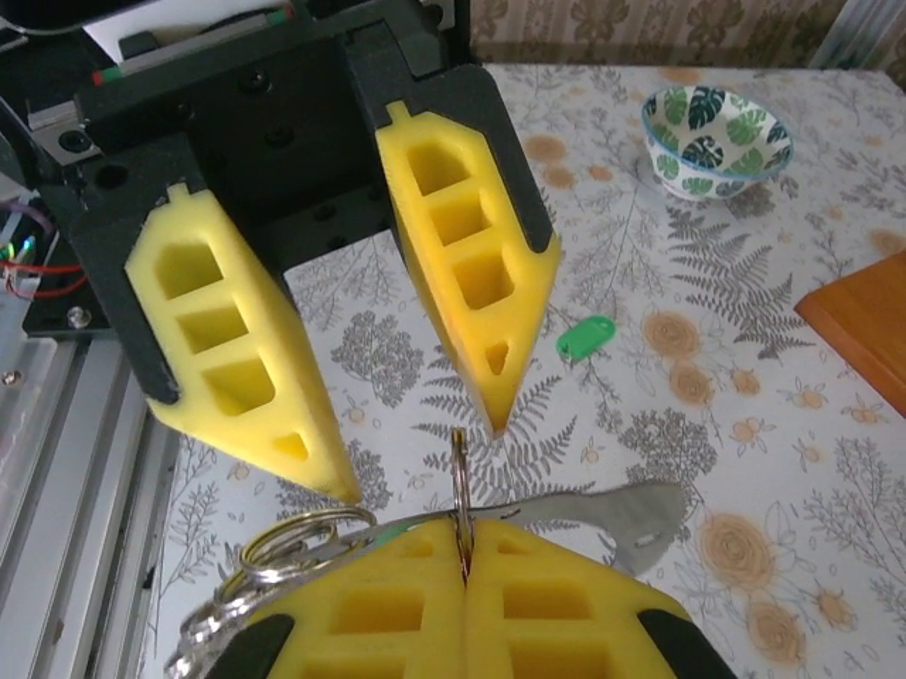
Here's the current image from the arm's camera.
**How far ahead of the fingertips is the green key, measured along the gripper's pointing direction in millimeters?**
Approximately 274 mm.

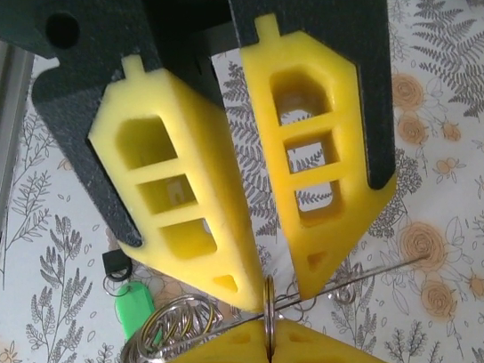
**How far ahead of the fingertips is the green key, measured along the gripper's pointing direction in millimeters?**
Approximately 108 mm.

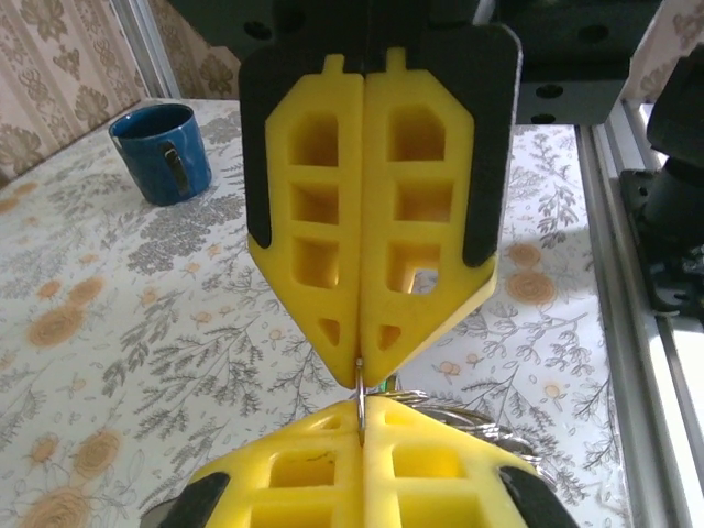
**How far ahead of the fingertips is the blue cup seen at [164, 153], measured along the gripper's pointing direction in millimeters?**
Approximately 371 mm.

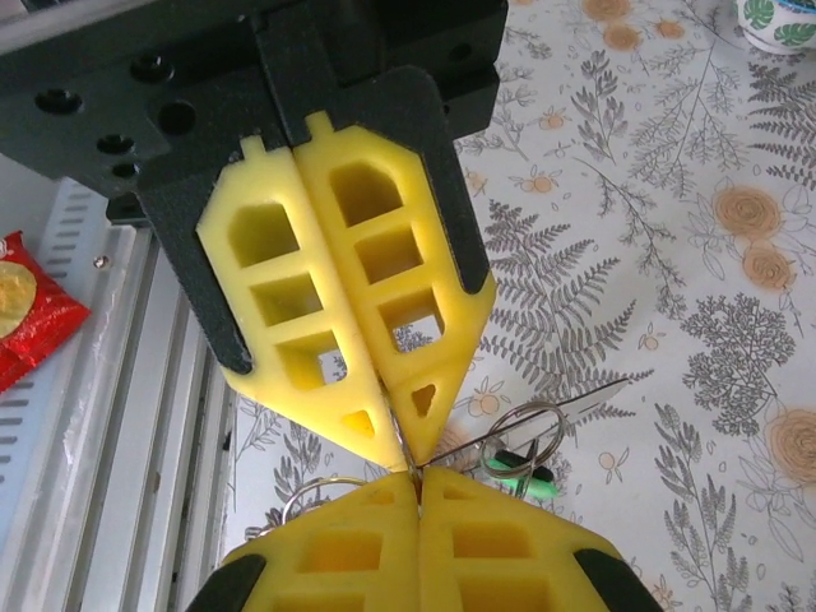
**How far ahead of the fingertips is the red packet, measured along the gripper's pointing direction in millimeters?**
Approximately 203 mm.

